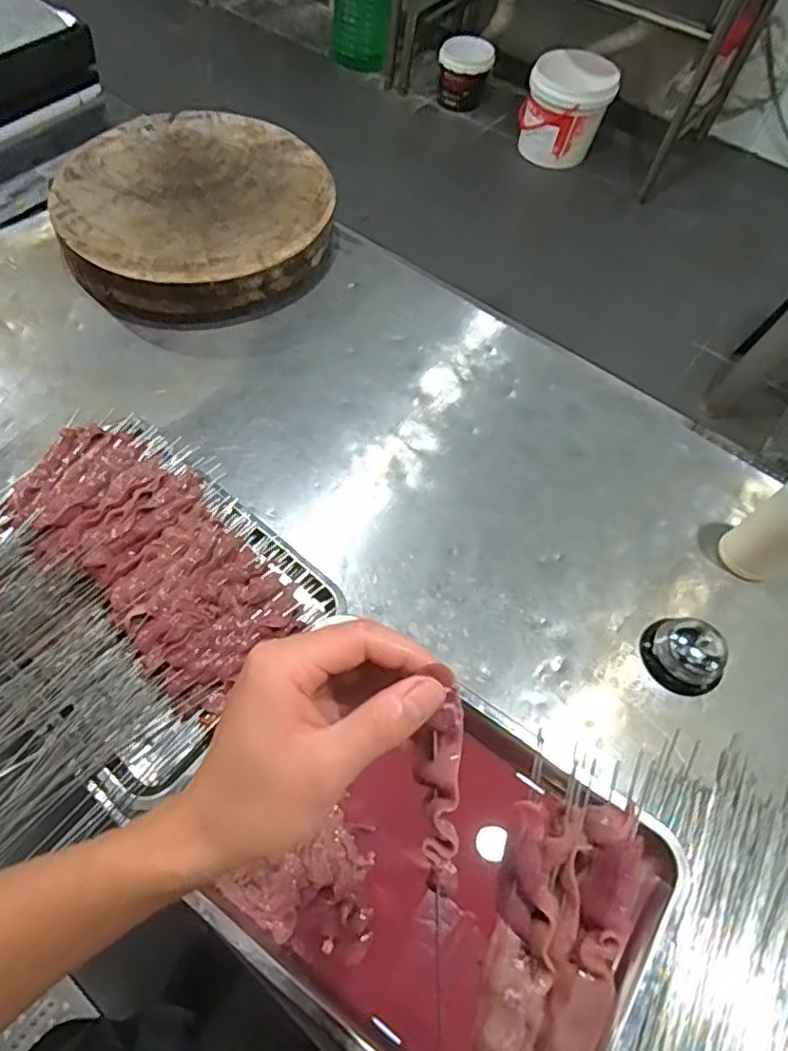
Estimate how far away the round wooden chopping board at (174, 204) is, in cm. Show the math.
Edges: (48, 215), (333, 215)
True size ≈ 42.8 cm
Apparent size = 333 - 48 = 285 px
Focal length ≈ 640 px
Depth = focal length · true size / apparent size = 640 · 42.8 / 285 = 96.1 cm
